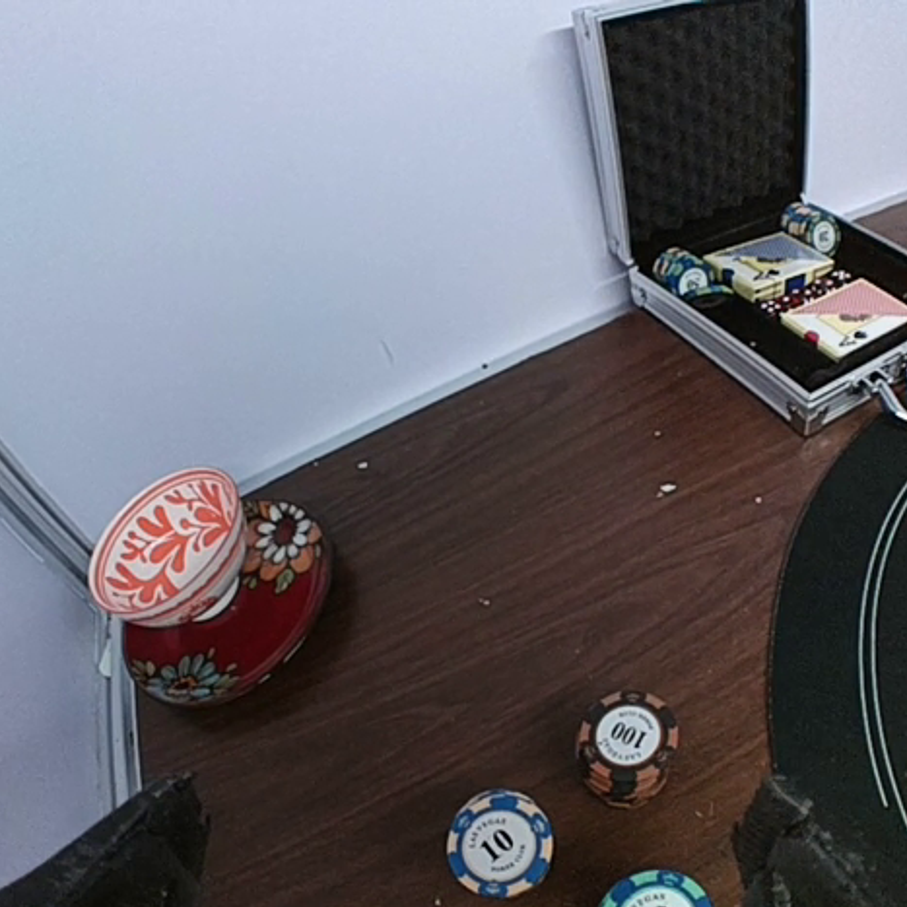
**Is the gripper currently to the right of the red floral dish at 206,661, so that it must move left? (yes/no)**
Yes.

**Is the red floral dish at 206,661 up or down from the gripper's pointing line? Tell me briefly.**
Move down.

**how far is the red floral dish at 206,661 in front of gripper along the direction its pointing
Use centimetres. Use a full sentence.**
Depth-wise, along the approach, the red floral dish at 206,661 lies in front of the fingers by 23.2 centimetres.

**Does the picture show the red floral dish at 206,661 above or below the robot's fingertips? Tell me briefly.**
In the picture, the red floral dish at 206,661 is above the robot's fingertips.

